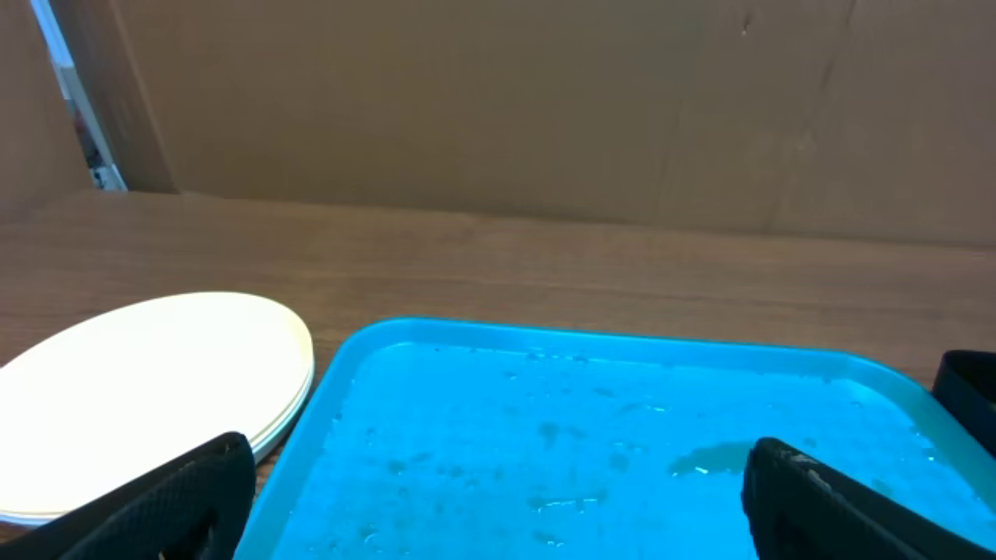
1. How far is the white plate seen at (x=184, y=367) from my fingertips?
It measures 32.9 cm.
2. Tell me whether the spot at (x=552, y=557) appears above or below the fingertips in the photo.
The spot at (x=552, y=557) appears below the fingertips in the photo.
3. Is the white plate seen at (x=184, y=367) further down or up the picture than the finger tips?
In the picture, the white plate seen at (x=184, y=367) appears further up.
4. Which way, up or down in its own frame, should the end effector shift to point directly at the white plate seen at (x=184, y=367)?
Move down.
